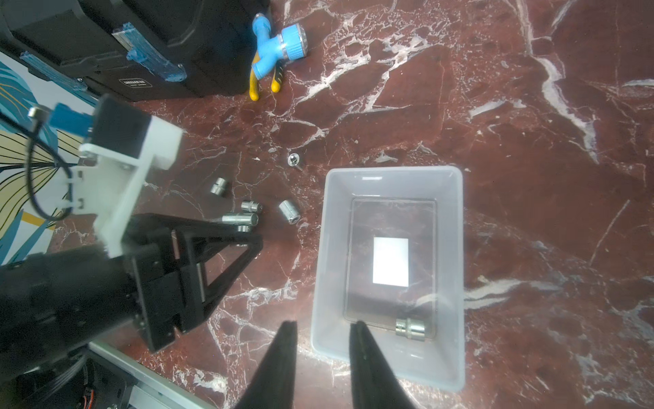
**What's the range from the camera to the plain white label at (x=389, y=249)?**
~248 mm

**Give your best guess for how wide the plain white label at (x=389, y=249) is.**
~35 mm

